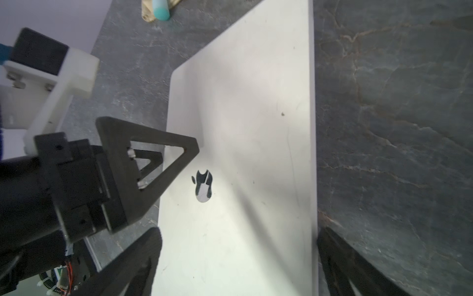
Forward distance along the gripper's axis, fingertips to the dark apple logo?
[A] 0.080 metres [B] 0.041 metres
A
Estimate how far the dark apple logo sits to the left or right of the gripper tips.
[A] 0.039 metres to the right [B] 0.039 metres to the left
B
